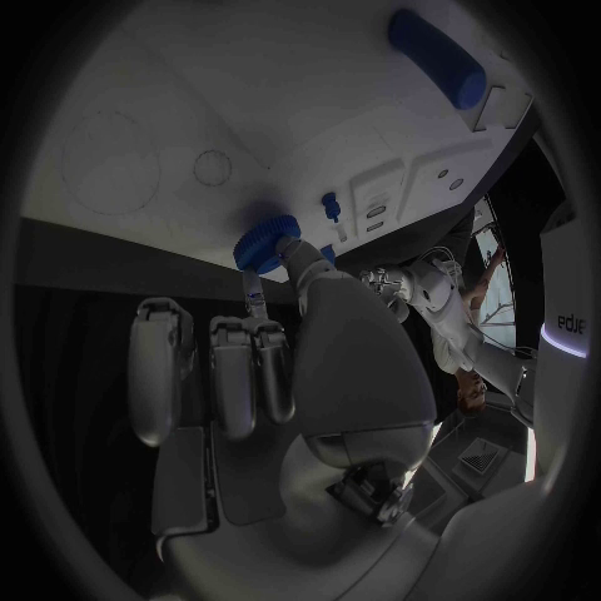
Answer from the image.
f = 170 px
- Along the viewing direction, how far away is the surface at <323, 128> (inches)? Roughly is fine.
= 3
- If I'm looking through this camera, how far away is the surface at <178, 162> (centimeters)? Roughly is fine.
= 7
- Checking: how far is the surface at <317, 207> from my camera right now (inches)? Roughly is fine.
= 6
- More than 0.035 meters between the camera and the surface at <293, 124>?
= yes
